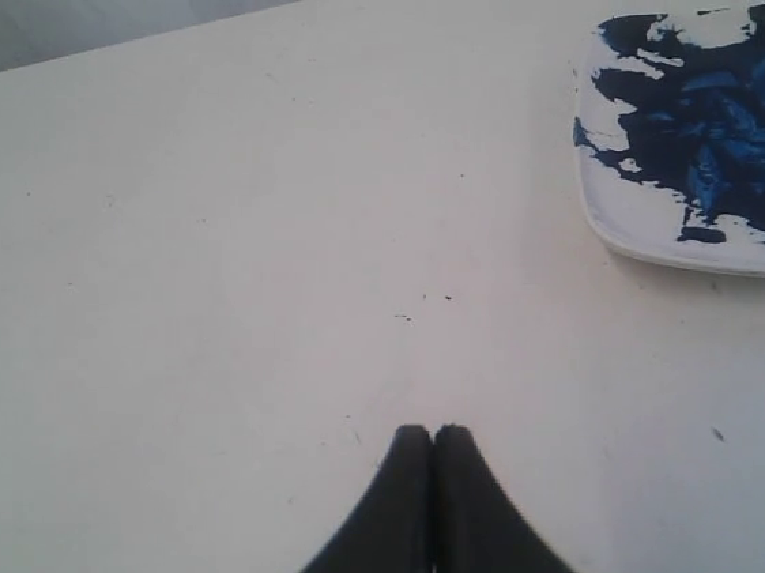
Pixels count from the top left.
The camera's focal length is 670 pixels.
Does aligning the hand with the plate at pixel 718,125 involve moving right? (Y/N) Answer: Y
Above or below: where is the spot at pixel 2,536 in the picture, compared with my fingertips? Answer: below
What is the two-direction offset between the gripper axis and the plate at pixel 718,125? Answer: right: 15.6 cm; up: 3.0 cm
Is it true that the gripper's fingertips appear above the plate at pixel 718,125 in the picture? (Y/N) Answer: N
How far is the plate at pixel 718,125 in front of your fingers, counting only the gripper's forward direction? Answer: 27.1 cm
